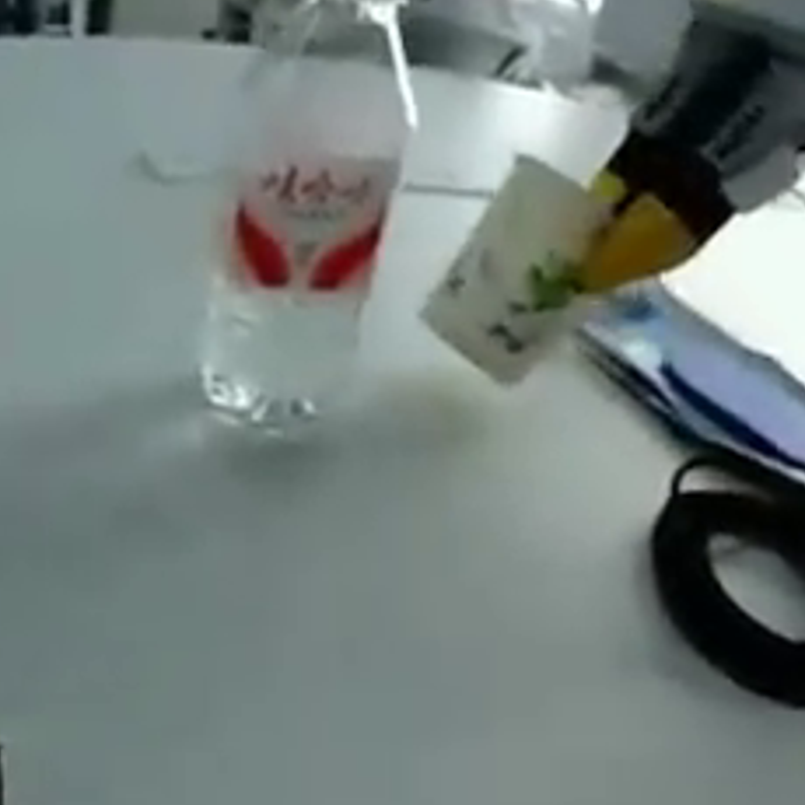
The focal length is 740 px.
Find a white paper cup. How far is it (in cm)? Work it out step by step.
Pixel: (505, 299)
Opposite edges: (472, 361), (582, 186)
Apparent size = √((582 - 472)² + (361 - 186)²) = 207 px
True size ≈ 8.3 cm
Distance from the camera = focal length · true size / apparent size = 740 · 8.3 / 207 = 29.7 cm
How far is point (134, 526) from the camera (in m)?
0.222
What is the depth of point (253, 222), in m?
0.218
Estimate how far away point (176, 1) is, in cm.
263.4
